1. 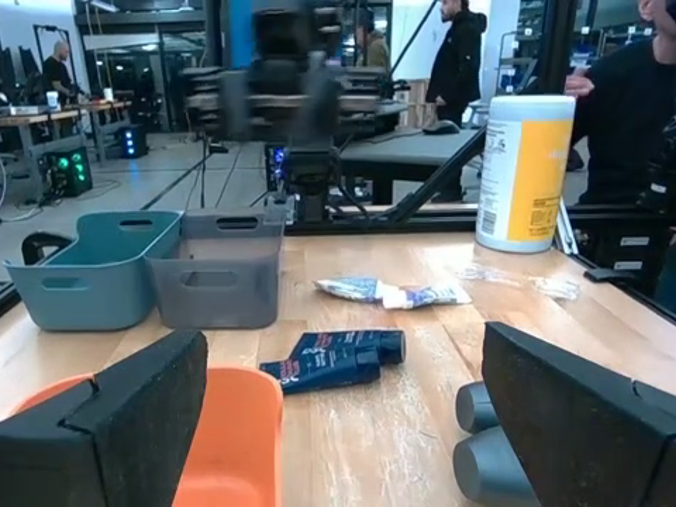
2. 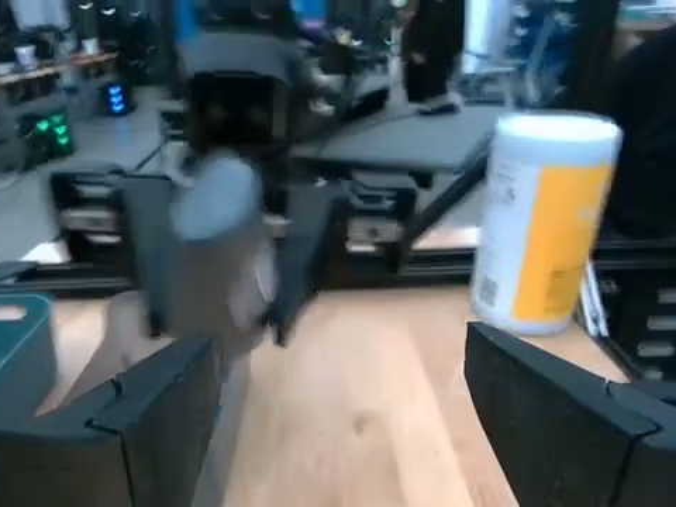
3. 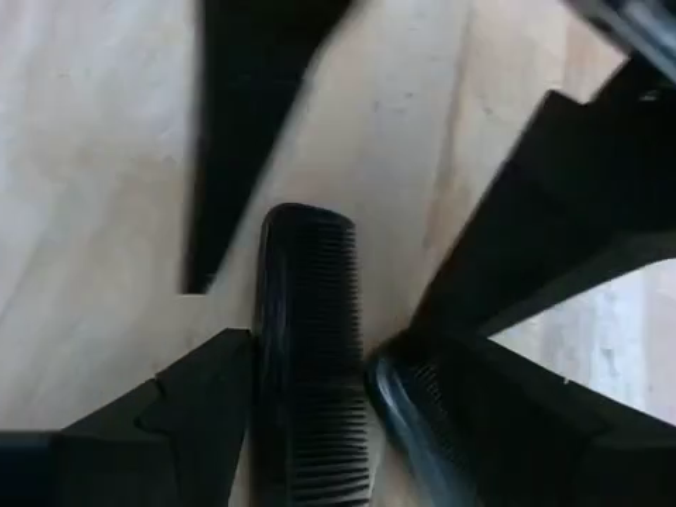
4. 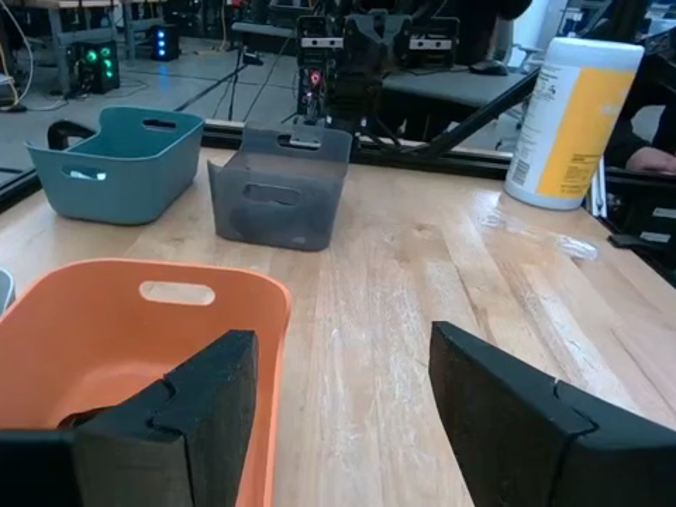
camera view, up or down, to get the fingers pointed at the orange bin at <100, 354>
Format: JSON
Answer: {"answer": "down"}
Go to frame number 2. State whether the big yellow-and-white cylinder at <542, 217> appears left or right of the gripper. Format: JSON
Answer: {"answer": "right"}
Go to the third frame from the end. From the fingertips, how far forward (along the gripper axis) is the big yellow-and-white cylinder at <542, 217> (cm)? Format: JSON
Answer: {"answer_cm": 31.5}
